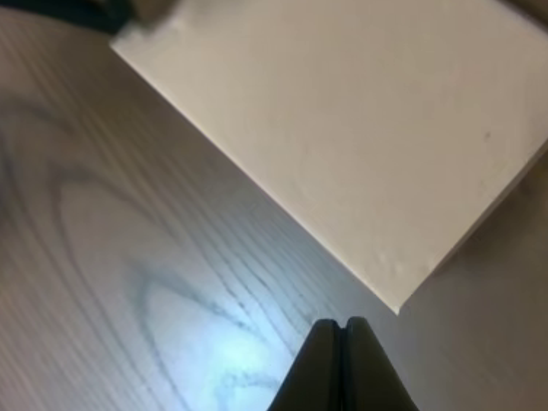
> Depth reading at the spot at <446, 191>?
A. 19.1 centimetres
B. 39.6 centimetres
A
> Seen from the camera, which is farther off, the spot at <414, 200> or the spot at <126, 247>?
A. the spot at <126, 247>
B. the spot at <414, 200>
A
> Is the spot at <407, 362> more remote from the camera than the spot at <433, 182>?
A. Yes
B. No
A
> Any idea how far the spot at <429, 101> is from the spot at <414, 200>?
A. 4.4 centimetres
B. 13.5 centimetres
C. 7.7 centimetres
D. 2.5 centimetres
A
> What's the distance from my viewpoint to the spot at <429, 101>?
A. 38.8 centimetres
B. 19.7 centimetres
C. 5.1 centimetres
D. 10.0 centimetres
B
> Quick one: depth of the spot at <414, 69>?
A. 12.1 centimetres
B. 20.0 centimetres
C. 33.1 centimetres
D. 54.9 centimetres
B
